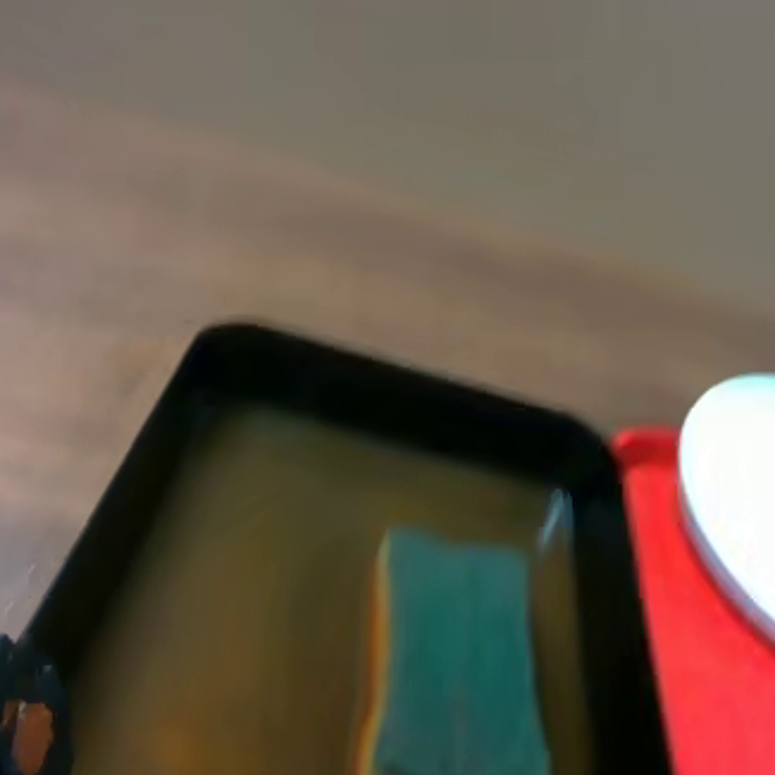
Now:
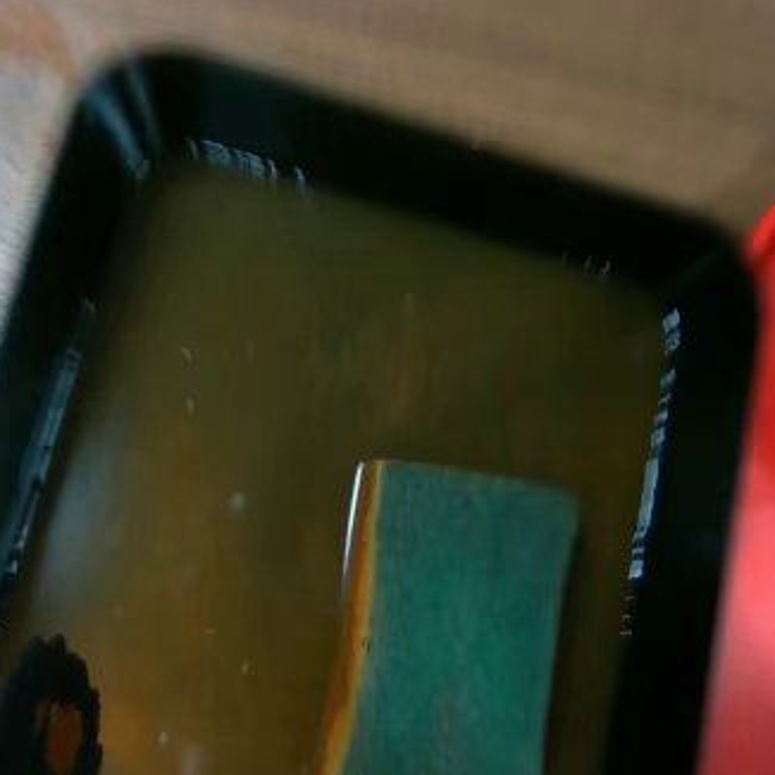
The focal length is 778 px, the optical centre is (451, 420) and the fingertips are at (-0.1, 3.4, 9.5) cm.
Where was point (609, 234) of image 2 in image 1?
[513, 443]
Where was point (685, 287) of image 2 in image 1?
[568, 472]
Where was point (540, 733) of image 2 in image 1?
[533, 703]
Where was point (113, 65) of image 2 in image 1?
[213, 325]
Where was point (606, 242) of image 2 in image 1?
[512, 448]
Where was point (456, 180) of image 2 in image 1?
[416, 407]
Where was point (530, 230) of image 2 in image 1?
[462, 443]
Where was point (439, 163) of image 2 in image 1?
[403, 395]
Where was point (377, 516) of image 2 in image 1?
[389, 559]
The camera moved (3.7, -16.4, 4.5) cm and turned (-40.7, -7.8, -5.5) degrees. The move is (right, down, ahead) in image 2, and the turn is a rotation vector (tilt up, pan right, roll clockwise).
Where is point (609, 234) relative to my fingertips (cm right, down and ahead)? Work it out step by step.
In image 1: (513, 443)
Lens distortion: small
Without the rotation = (513, 443) rotated by (40.7, 7.8, 5.5) degrees = (690, -203)
Disparity in y = -203 - 234 = -437 px
Pixels from centre = -203 - 420 = -623 px
Depth = (focal length * move down - pixels from centre * move ahead) / disparity = (778 * (-16.4) - (-623) * 4.5) / (-437) = (-12759.2 - (-2803.5)) / (-437) = -9955.7 / (-437) = 22.8 cm
Right of the camera = (x - centre x) * depth / focal length = (609 - 451) * 22.8 / 778 = 4.6 cm
Down from the camera = (y - centre y) * depth / focal length = (234 - 420) * 22.8 / 778 = -5.5 cm
Offset = (right, down, depth) - fingertips = (4.6, -5.5, 22.8) - (-0.1, 3.4, 9.5) = (4.7, -8.9, 13.3) cm
Would the fingertips close on that exact spot? no
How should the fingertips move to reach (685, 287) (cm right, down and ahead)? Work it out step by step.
In image 1: (568, 472)
Lens distortion: small
Without the rotation = (568, 472) rotated by (40.7, 7.8, 5.5) degrees = (753, -151)
Disparity in y = -151 - 287 = -438 px
Pixels from centre = -151 - 420 = -571 px
Depth = (focal length * move down - pixels from centre * move ahead) / disparity = (778 * (-16.4) - (-571) * 4.5) / (-438) = (-12759.2 - (-2569.5)) / (-438) = -10189.7 / (-438) = 23.3 cm
Right of the camera = (x - centre x) * depth / focal length = (685 - 451) * 23.3 / 778 = 7.0 cm
Down from the camera = (y - centre y) * depth / focal length = (287 - 420) * 23.3 / 778 = -4.0 cm
Offset = (right, down, depth) - fingertips = (7.0, -4.0, 23.3) - (-0.1, 3.4, 9.5) = (7.1, -7.4, 13.8) cm
Would the fingertips close on that exact spot? no
